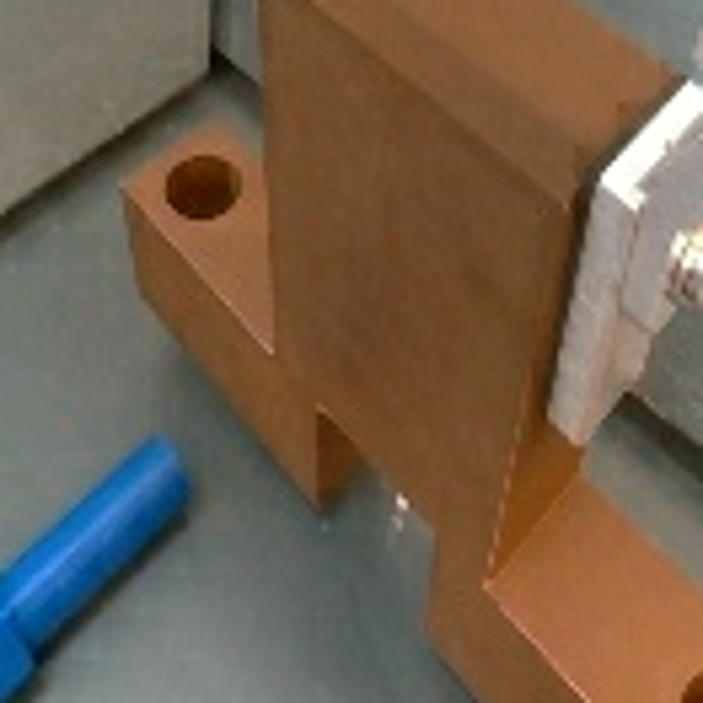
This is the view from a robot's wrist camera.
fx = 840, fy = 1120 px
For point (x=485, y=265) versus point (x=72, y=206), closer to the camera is point (x=485, y=265).
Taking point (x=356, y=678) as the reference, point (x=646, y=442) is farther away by 1.4 inches.
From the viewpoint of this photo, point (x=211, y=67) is 12.3 inches away.
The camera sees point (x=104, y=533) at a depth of 7.5 inches.
